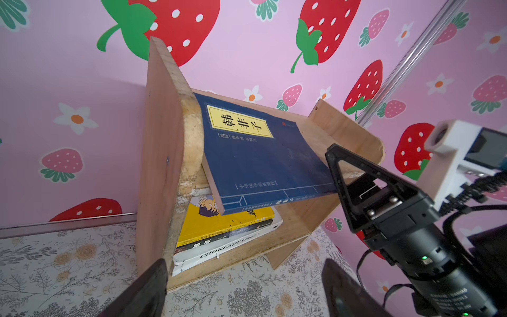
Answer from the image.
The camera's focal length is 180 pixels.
> After a quarter turn clockwise of the image, which of the yellow label at pixel 240,122 or the yellow book at pixel 219,225 lies closer to the right edge?
(A) the yellow book (B) the yellow label
B
> If the yellow label at pixel 240,122 and the white Chokladfabriken at pixel 227,248 were lined up directly in front of the lens without changing how far each is from it, which would stay fully visible, the white Chokladfabriken at pixel 227,248 or the yellow label at pixel 240,122?
(A) the white Chokladfabriken (B) the yellow label
B
> Compared with the white Chokladfabriken at pixel 227,248, does the yellow label at pixel 240,122 need the focus ring turned more toward infinity?
(A) yes (B) no
B
